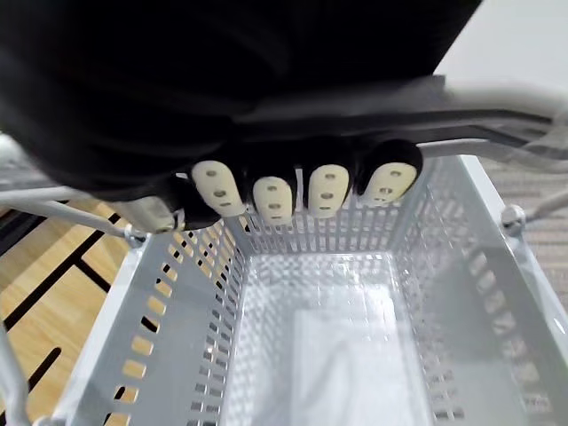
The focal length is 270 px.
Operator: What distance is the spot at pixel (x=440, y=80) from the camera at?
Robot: Somewhere near 6.1 cm.
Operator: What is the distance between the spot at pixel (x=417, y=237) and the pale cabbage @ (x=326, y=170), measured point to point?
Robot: There isn't a pale cabbage in this view.
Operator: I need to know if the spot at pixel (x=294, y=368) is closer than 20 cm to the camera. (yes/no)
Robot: no
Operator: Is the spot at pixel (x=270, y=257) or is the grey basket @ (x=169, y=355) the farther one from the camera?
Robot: The spot at pixel (x=270, y=257) is farther.
